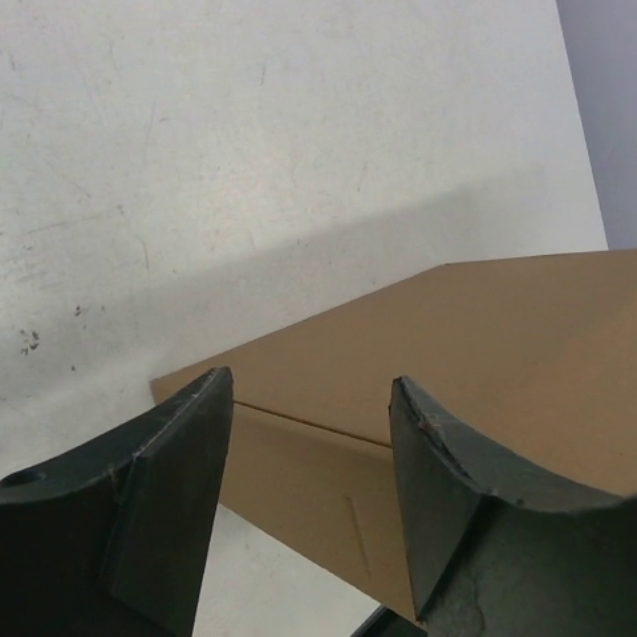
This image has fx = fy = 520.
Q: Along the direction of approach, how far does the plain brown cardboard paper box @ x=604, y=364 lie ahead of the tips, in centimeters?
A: 2.6 centimeters
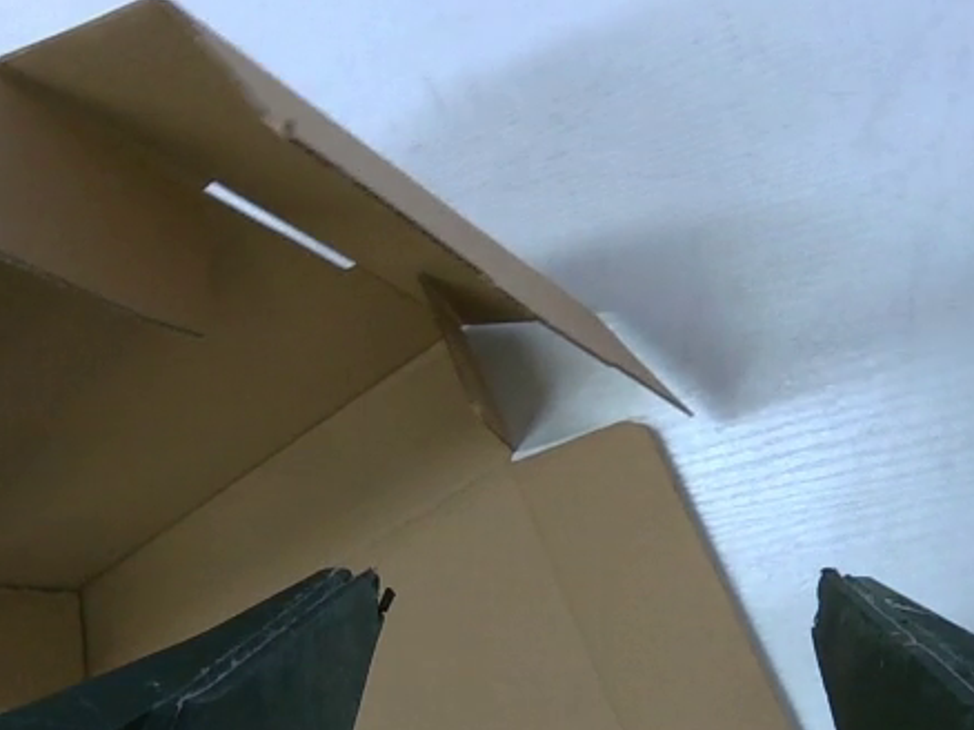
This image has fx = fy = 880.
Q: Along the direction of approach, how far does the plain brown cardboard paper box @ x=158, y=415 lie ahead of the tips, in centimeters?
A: 13.0 centimeters
